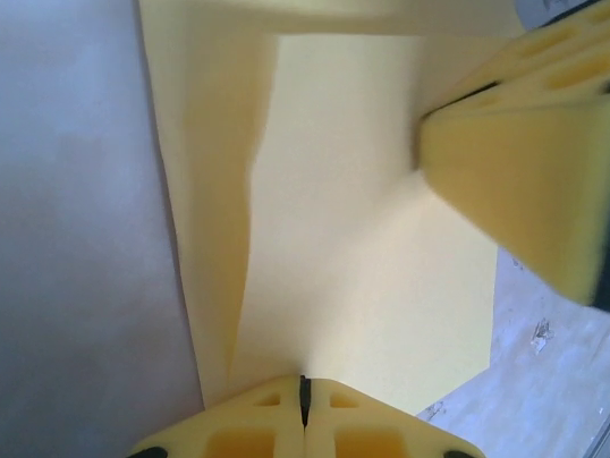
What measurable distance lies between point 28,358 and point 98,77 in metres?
0.041

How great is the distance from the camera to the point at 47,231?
2.42 inches

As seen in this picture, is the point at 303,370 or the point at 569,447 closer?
the point at 303,370

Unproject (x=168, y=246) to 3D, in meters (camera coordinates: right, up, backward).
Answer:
(-0.022, -0.003, -0.073)

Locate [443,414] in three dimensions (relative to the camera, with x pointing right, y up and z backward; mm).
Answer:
(42, -56, -133)

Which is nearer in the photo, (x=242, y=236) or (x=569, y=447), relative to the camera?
(x=242, y=236)

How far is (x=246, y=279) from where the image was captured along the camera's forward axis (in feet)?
0.271

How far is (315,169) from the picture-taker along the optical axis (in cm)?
8.8

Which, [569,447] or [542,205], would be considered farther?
[569,447]

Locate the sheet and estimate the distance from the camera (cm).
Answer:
[366, 259], 10.1 cm

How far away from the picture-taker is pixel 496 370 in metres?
0.149

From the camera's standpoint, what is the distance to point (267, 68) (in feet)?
0.255

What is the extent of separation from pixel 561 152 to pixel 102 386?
7.8 centimetres

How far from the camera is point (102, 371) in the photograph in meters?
0.069

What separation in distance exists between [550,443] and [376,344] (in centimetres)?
13.9

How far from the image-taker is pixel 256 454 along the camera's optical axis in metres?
0.072

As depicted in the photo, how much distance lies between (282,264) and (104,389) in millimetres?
37

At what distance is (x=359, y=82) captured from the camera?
0.089 m
